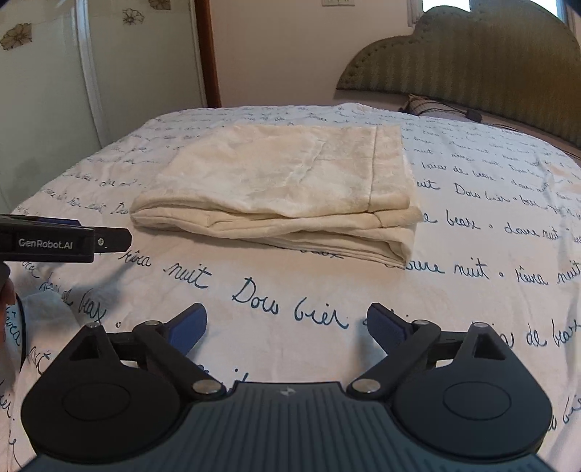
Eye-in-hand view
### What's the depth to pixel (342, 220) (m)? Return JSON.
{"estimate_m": 0.221}

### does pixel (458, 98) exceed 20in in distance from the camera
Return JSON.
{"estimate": true}

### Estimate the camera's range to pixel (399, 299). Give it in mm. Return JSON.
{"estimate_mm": 190}

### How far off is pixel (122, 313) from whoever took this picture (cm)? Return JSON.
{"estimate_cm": 18.2}

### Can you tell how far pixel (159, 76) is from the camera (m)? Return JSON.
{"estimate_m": 1.016}

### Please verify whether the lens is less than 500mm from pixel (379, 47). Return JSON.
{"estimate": false}

